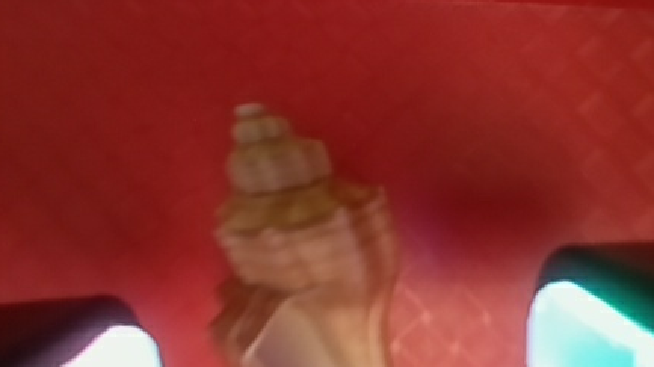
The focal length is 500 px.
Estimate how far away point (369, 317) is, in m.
0.07
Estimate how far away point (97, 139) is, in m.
0.10
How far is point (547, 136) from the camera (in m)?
0.10
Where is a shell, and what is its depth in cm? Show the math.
Pixel: (298, 301)
Endpoints: (218, 314), (391, 298)
Size in pixels = √((391 - 218)² + (314 - 298)²) = 174 px
True size ≈ 2.6 cm
Depth = focal length · true size / size in pixels = 500 · 2.6 / 174 = 7.5 cm
